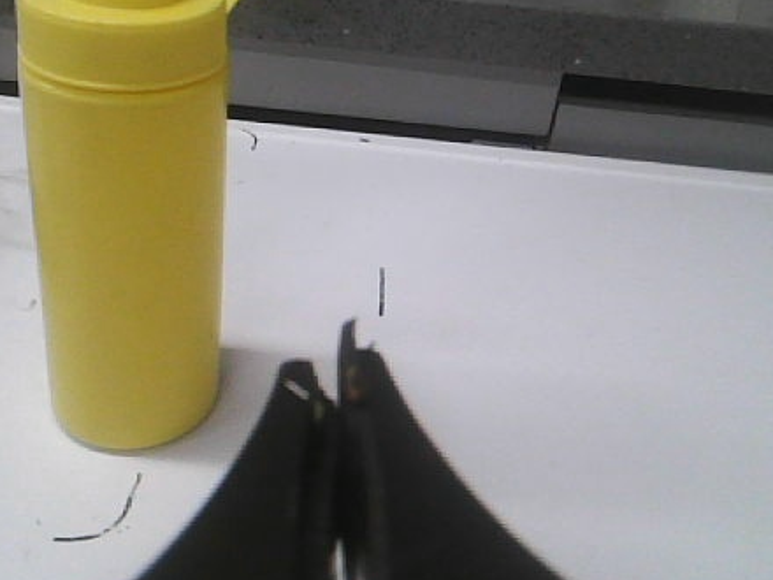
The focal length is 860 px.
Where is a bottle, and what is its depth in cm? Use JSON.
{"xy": [122, 27], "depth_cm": 23.3}
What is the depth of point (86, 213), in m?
0.258
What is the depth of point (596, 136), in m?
0.546
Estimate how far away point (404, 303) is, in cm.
40.0
